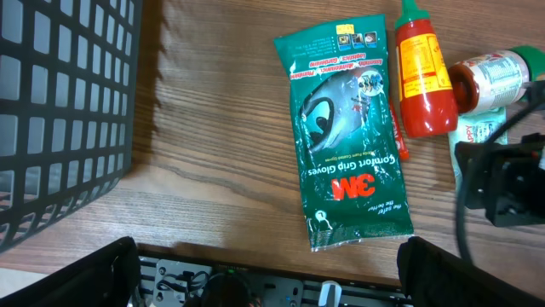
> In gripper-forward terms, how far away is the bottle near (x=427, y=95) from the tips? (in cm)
24.8 cm.
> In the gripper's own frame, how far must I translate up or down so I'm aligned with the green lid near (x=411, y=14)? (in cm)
7.8 cm up.
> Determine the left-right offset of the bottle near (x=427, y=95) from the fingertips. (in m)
0.180 m to the right.
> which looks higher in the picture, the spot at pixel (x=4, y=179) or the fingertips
The spot at pixel (x=4, y=179).
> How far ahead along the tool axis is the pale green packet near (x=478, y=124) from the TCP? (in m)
0.258 m.
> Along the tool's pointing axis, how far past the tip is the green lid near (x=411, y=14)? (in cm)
30.6 cm.
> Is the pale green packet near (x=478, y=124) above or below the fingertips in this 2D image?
Above.
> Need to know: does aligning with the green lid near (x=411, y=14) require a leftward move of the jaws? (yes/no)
No.
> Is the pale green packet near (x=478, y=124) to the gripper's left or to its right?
Right.
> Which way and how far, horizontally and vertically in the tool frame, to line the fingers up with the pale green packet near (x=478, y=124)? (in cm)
26.0 cm to the right and 4.8 cm down.
